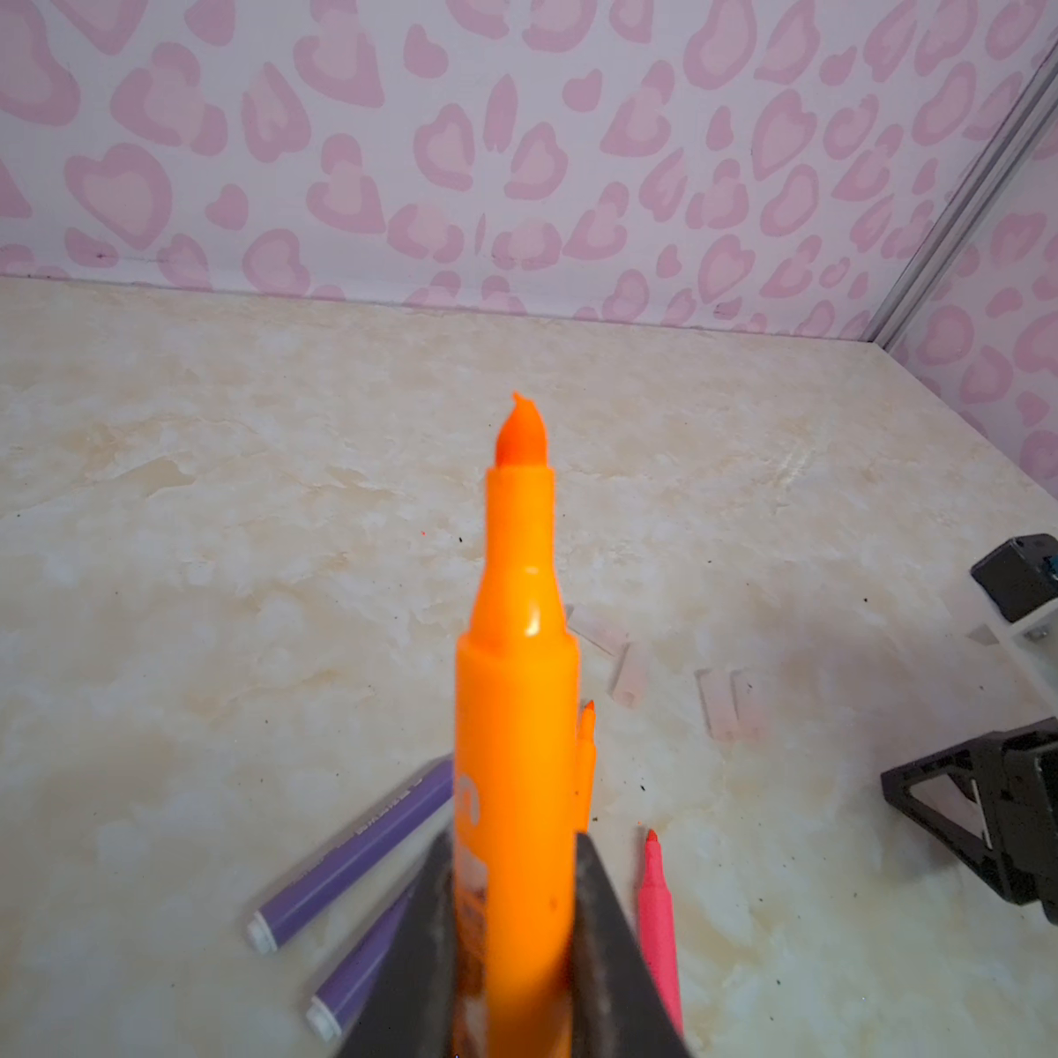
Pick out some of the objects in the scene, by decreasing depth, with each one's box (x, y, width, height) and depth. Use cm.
- pink eraser: [567, 605, 62, 52]; 36.3 cm
- pink eraser: [697, 669, 42, 72]; 35.6 cm
- pink eraser: [731, 670, 35, 70]; 35.0 cm
- pink eraser: [609, 642, 39, 65]; 34.3 cm
- purple marker: [247, 755, 206, 199]; 22.6 cm

